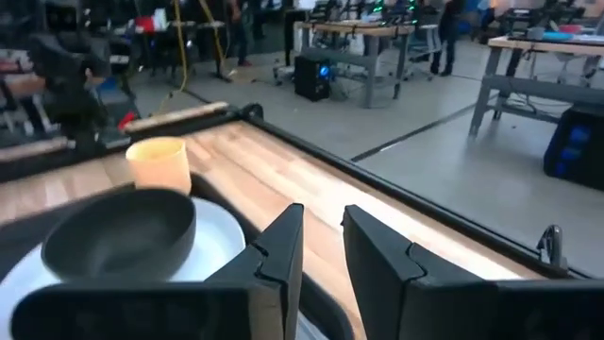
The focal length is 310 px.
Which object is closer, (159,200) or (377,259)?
(377,259)

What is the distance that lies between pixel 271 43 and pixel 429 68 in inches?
103.27

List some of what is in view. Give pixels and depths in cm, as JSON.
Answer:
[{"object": "cup", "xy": [159, 163], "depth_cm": 44.4}]

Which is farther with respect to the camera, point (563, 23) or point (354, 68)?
point (354, 68)

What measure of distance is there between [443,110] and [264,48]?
10.268ft

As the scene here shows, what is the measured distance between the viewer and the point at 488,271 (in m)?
0.391

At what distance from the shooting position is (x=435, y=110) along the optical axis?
366.2cm

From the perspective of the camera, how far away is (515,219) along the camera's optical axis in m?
1.957

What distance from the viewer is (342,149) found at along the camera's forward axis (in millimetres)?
2729

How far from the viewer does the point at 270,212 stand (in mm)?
494

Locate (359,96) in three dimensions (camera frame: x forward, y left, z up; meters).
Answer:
(4.100, -0.775, 0.965)

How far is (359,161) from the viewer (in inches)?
101.31

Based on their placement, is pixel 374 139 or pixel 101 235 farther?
pixel 374 139

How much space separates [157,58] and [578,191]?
4629 mm

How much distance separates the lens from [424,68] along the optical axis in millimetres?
4840

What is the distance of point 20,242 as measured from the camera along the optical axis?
43.2cm

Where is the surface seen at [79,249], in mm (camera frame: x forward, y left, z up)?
(343, 248, -90)

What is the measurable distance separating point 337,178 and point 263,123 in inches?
11.71
